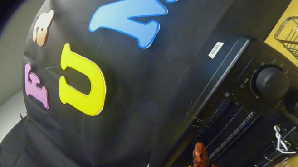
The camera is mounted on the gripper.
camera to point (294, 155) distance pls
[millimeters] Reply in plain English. Measured from the camera, point (294, 155) is 113 millimeters away.
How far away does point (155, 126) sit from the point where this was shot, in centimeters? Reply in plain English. Measured from the camera, point (155, 126) is 64.0 centimeters away.
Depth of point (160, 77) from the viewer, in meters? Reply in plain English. The depth of point (160, 77) is 0.538 meters.
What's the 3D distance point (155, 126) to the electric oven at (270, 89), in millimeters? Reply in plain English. The distance from point (155, 126) to the electric oven at (270, 89) is 586 millimeters.
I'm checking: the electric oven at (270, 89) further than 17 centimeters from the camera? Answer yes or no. No.
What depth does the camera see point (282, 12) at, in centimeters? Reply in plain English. Seen from the camera, point (282, 12) lies at a depth of 29.0 centimeters.
